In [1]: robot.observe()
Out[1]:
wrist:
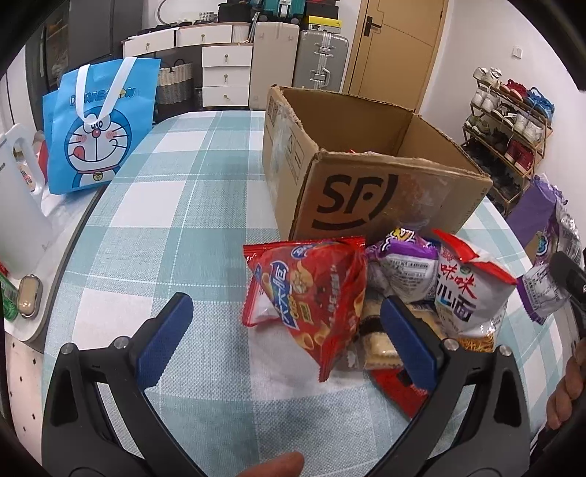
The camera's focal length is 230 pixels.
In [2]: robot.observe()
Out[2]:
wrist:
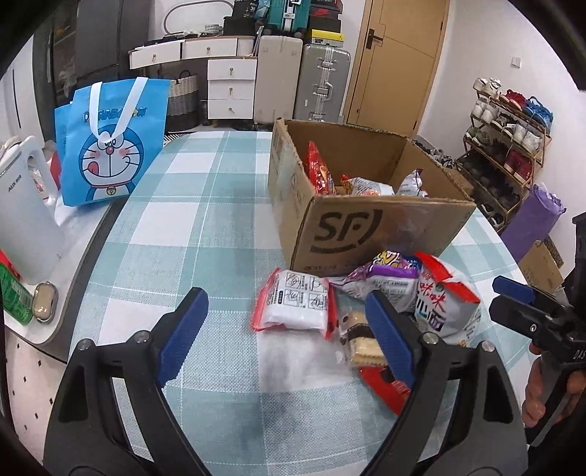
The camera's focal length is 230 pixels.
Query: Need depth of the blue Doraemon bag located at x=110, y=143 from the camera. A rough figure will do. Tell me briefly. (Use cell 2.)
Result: It's about 0.40 m away.
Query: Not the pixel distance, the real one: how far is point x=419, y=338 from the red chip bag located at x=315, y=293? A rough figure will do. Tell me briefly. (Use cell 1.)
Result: Roughly 0.07 m.
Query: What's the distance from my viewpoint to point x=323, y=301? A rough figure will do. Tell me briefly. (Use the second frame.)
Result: Its depth is about 0.23 m.
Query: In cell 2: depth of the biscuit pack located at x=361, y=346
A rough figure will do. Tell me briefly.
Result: Looks like 0.18 m.
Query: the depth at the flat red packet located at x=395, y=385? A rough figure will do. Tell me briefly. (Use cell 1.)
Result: It's 0.14 m away.
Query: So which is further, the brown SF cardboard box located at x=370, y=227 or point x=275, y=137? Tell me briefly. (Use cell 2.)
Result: It would be point x=275, y=137.
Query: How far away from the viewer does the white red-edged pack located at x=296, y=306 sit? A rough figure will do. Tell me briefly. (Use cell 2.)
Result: Looks like 0.23 m.
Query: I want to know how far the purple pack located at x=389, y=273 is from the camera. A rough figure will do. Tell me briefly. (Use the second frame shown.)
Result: Estimated at 0.20 m.
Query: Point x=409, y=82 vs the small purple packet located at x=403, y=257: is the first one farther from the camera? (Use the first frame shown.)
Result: yep
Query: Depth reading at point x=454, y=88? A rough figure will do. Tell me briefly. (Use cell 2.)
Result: Approximately 2.01 m.
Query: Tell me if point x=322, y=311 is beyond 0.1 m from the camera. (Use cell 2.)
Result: yep
